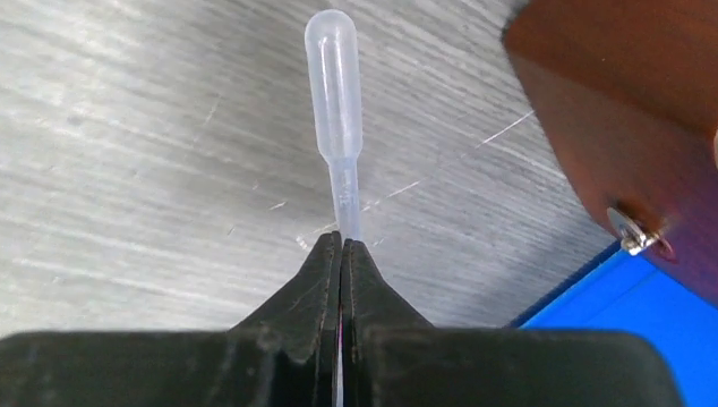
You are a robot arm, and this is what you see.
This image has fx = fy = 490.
[request] Which one's further back, the point at (162, 132) or the point at (581, 228)?
Options: the point at (581, 228) | the point at (162, 132)
[reply] the point at (581, 228)
[request] I want to know how far the point at (301, 74) is from the camera.
Options: 13.4 centimetres | 8.6 centimetres
[reply] 13.4 centimetres
[request] Is the point at (271, 242) at a shallower depth than the point at (666, 100)?
Options: No | Yes
[reply] No
